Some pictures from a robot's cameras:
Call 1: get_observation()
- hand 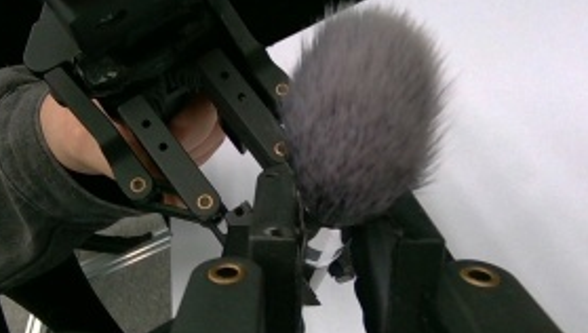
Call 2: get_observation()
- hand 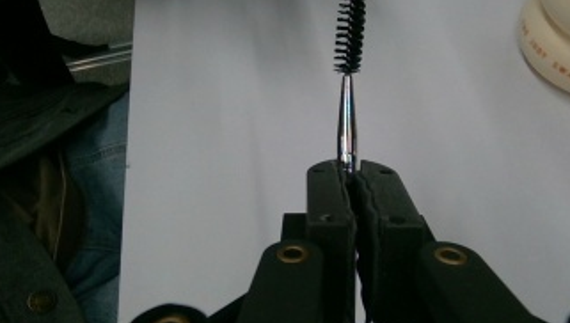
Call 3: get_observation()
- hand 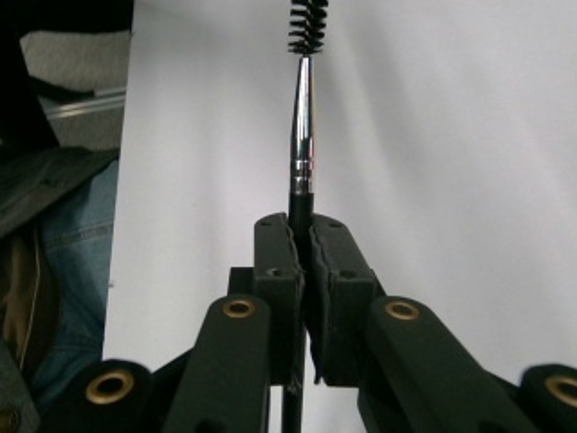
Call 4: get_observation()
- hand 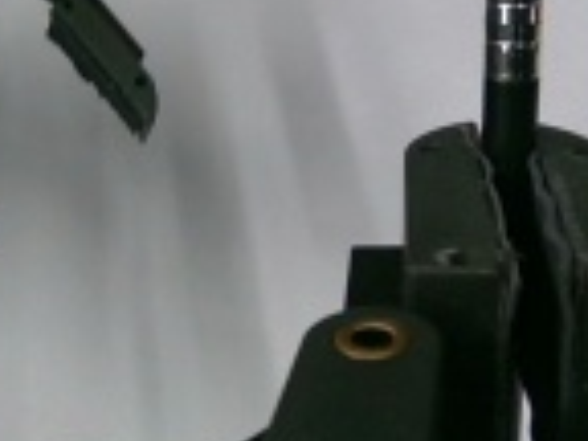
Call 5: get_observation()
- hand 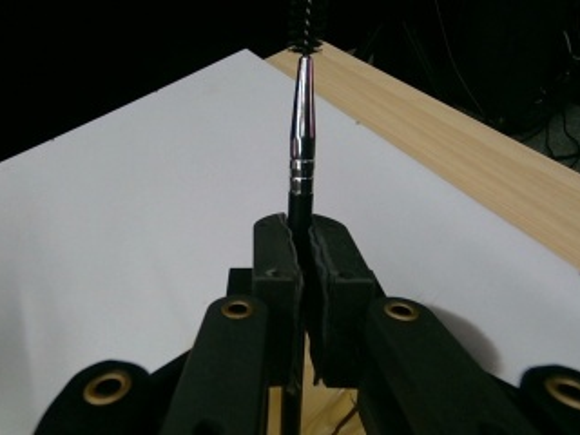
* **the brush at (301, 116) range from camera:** 0.093 meters
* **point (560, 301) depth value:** 0.239 meters
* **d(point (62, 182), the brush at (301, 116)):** 0.344 meters
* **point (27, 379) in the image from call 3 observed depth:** 0.254 meters
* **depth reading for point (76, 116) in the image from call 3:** 1.135 meters
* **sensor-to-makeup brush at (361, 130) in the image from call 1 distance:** 0.071 meters
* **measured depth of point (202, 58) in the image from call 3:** 0.268 meters
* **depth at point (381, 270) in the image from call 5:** 0.262 meters
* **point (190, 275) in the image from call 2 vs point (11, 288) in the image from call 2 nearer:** point (190, 275) in the image from call 2
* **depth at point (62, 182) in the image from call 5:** 0.358 meters
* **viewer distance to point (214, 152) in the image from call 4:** 0.348 meters
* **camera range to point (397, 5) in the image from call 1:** 0.442 meters
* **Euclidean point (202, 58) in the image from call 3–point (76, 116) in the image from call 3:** 1.062 meters
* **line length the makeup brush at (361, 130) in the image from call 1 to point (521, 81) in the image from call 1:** 0.287 meters
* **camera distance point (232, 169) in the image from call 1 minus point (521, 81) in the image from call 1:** 0.053 meters
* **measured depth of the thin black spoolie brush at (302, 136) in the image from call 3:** 0.092 meters
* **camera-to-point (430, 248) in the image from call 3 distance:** 0.186 meters
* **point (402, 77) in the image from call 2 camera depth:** 0.245 meters
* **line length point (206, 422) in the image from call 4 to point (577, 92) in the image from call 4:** 0.171 meters
